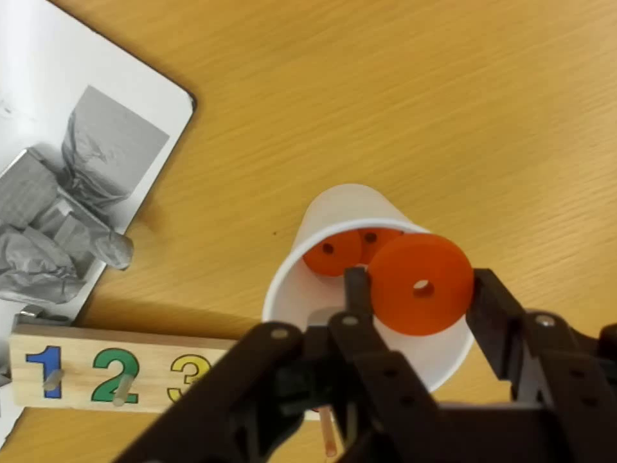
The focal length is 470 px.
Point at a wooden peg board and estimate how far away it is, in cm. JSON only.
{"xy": [153, 379], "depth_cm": 29.1}
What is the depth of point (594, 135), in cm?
28.0
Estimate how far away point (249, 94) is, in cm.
25.9
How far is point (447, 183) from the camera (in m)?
0.285
